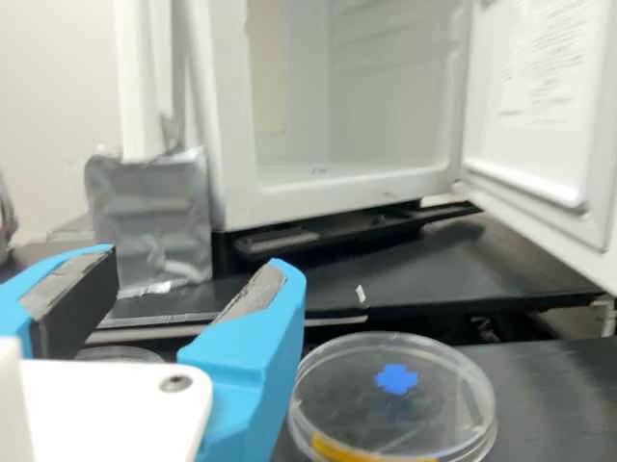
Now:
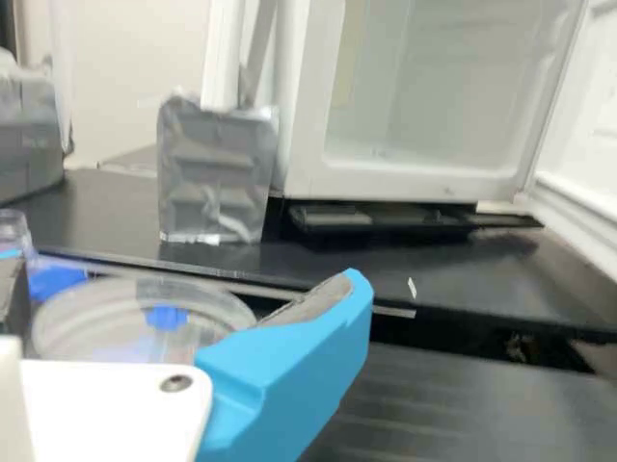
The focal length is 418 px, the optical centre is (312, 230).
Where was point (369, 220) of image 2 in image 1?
[316, 236]
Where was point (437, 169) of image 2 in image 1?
[373, 176]
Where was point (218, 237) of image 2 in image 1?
[169, 283]
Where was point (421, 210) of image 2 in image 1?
[368, 216]
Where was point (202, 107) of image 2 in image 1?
[125, 161]
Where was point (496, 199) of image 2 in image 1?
[436, 192]
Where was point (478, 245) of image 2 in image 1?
[428, 239]
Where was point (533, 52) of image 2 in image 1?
[439, 51]
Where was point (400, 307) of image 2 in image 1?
[354, 315]
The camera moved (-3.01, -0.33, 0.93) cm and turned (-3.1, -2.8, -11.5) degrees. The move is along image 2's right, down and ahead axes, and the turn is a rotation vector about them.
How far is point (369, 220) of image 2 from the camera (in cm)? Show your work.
Match in image 1: (316, 236)
Lens distortion: small
Without the rotation = (316, 236) rotated by (3.1, 2.8, 11.5) degrees = (337, 216)
Disparity in x = 337 - 369 = -32 px
Pixels from centre = 337 - 312 = 25 px
Depth = (focal length · move right - pixels from centre · move ahead) / disparity = (418 · (-3.01) - 25 · 0.93) / (-32) = (-1258.18 - 23.25) / (-32) = -1281.43 / (-32) = 40.0 cm
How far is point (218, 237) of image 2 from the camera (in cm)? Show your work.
Match in image 1: (169, 283)
Lens distortion: small
Without the rotation = (169, 283) rotated by (3.1, 2.8, 11.5) degrees = (187, 233)
Disparity in x = 187 - 218 = -31 px
Pixels from centre = 187 - 312 = -125 px
Depth = (focal length · move right - pixels from centre · move ahead) / disparity = (418 · (-3.01) - (-125) · 0.93) / (-31) = (-1258.18 - (-116.25)) / (-31) = -1141.93 / (-31) = 36.8 cm
